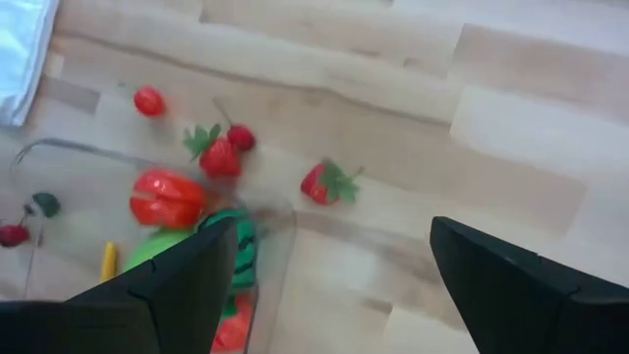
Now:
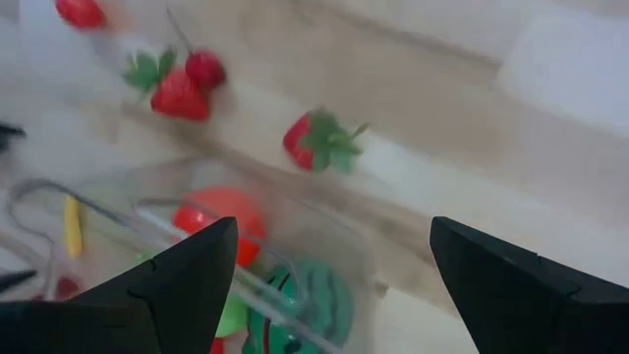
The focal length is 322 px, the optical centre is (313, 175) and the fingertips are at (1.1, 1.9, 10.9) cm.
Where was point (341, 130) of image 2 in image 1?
[344, 174]
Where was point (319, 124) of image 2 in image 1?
[330, 168]
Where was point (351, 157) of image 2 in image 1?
[354, 193]
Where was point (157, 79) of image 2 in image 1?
[208, 144]
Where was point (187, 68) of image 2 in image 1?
[229, 137]
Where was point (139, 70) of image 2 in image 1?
[195, 138]
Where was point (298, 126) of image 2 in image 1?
[315, 170]
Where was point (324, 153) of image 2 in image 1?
[335, 190]
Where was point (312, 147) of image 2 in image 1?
[326, 185]
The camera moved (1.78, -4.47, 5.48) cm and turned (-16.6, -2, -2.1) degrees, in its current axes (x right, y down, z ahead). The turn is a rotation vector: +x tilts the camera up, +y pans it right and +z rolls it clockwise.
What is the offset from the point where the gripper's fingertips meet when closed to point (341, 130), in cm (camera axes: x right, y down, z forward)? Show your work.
Match in image 1: (344, 174)
Lens distortion: small
With the camera's turn undone = (344, 174) rotated by (16.6, 2, 2.1) degrees = (359, 79)
Shift in y = 79 − 130 = -51 px
Pixels from centre = 79 − 175 = -96 px
Depth = (focal length × move down − pixels from centre × move ahead) / shift = (322 × (-4.47) − (-96) × 5.48) / (-51) = (-1439.34 − (-526.08)) / (-51) = -913.26 / (-51) = 17.9 cm
Right of the camera = (x − centre x) × depth / focal length = (341 − 313) × 17.9 / 322 = 1.6 cm
Down from the camera = (y − centre y) × depth / focal length = (130 − 175) × 17.9 / 322 = -2.5 cm
From the fingertips = (right, down, depth) − fingertips = (1.6, -2.5, 17.9) − (1.1, 1.9, 10.9) = (0.5, -4.4, 7.0) cm
If I closed now, would that point be between the fingertips? no
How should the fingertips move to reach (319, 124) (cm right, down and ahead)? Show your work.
Match in image 1: (330, 168)
Lens distortion: small
With the camera's turn undone = (330, 168) rotated by (16.6, 2, 2.1) degrees = (345, 72)
Shift in y = 72 − 124 = -52 px
Pixels from centre = 72 − 175 = -103 px
Depth = (focal length × move down − pixels from centre × move ahead) / shift = (322 × (-4.47) − (-103) × 5.48) / (-52) = (-1439.34 − (-564.44)) / (-52) = -874.9 / (-52) = 16.8 cm
Right of the camera = (x − centre x) × depth / focal length = (319 − 313) × 16.8 / 322 = 0.3 cm
Down from the camera = (y − centre y) × depth / focal length = (124 − 175) × 16.8 / 322 = -2.7 cm
From the fingertips = (right, down, depth) − fingertips = (0.3, -2.7, 16.8) − (1.1, 1.9, 10.9) = (-0.8, -4.6, 5.9) cm
If I closed now, would that point be between the fingertips? no
